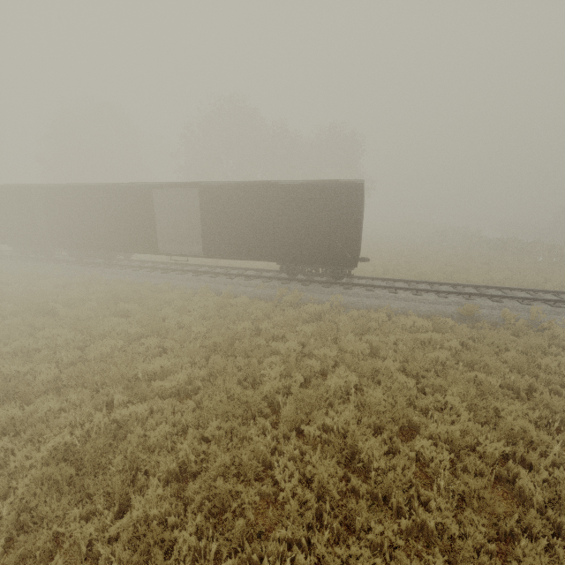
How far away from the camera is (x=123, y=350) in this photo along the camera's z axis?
27.6 ft

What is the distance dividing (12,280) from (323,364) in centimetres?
1763

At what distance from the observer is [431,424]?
5.82 meters

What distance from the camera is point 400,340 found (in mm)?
9242

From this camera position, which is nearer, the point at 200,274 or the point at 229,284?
the point at 229,284

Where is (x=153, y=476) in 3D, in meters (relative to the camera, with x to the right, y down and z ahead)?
(-2.08, 3.12, 4.55)

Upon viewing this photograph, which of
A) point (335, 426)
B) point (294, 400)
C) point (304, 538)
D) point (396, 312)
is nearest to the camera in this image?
point (304, 538)

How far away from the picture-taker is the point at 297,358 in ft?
26.4

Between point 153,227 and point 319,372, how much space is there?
12.4 m

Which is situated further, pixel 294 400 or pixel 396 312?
pixel 396 312

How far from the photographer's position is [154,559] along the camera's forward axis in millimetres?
3465

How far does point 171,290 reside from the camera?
13.4 m

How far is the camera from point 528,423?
5734 millimetres

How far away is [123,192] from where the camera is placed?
1530 cm

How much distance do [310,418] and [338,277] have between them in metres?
9.18

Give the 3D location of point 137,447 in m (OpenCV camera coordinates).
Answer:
(-2.46, 2.79, 4.79)

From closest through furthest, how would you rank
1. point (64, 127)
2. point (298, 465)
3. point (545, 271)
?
point (298, 465) < point (545, 271) < point (64, 127)

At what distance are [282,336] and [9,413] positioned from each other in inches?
271

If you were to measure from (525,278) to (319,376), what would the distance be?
1682cm

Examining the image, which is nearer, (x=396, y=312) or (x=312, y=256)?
(x=396, y=312)

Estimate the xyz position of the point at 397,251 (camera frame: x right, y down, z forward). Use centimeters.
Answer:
(1093, -297, 2681)
